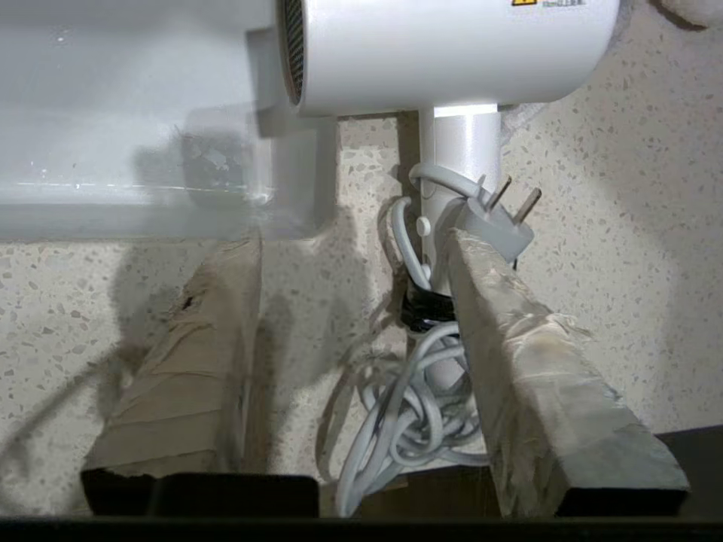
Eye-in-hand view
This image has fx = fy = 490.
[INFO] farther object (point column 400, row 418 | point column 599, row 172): point column 599, row 172
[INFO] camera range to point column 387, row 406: 0.214m
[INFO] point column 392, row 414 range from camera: 0.212m
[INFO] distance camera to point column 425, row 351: 0.204m
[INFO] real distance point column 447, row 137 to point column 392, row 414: 0.121m
